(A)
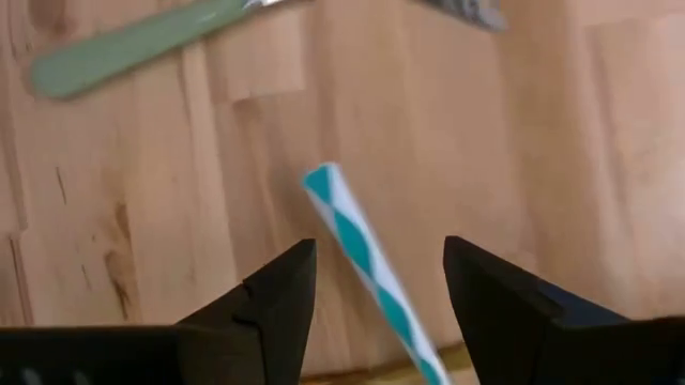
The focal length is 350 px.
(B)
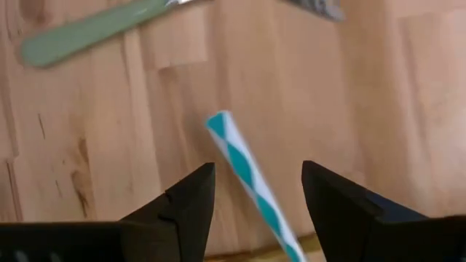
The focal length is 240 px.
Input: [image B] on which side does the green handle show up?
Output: Left
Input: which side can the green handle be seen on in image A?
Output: Left
